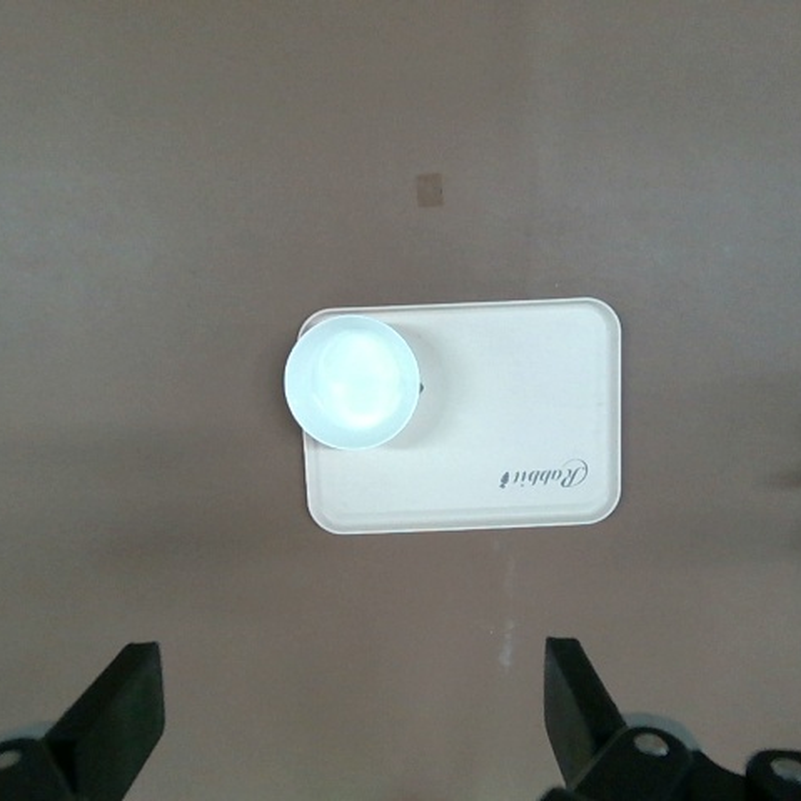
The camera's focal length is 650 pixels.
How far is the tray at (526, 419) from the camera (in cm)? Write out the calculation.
True size ≈ 21.7 cm
Edge pixels: (459, 307), (467, 528)
Size in the image = √((467 − 459)² + (528 − 307)²) = 221 px
Depth = focal length × true size / size in the image = 650 × 21.7 / 221 = 63.8 cm
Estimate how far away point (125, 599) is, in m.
0.652
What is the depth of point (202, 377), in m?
0.622
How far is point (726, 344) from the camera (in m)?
0.618
